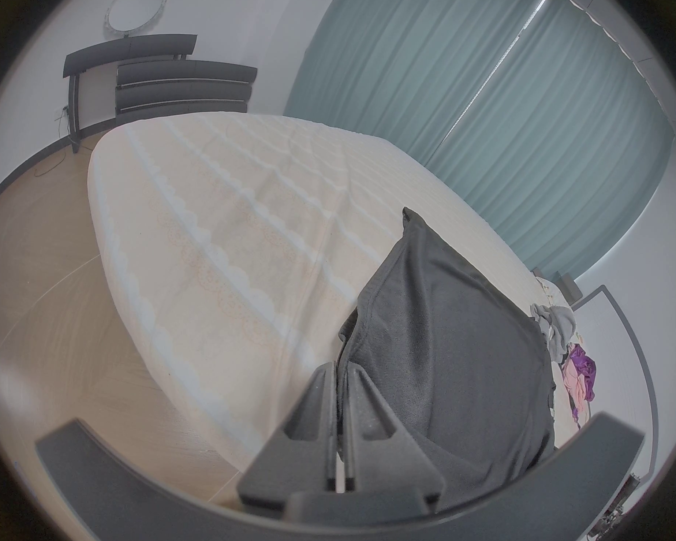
If you measured from the camera, how much farther would pixel 424,150 be than pixel 447,413 (centimetres)? Answer: 114.1 cm
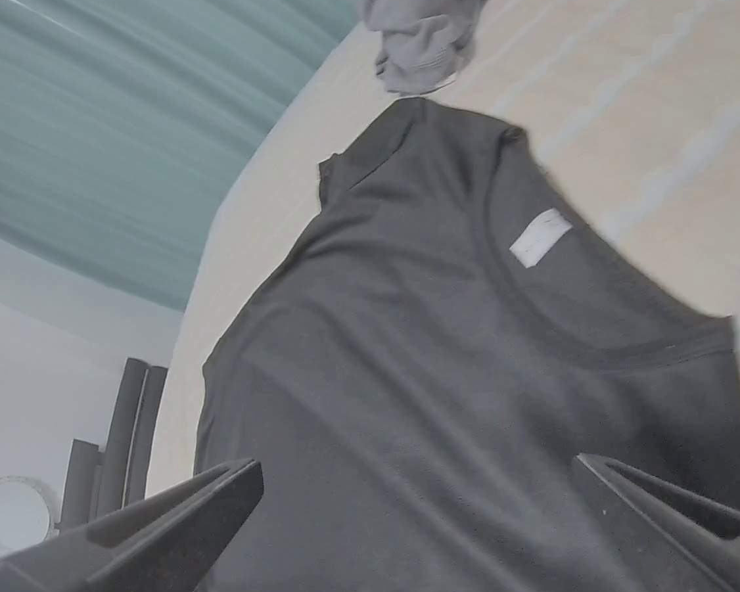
If you measured from the camera, how much farther would pixel 156,361 be than pixel 323,59 (centimetres)? Answer: 97.6 cm
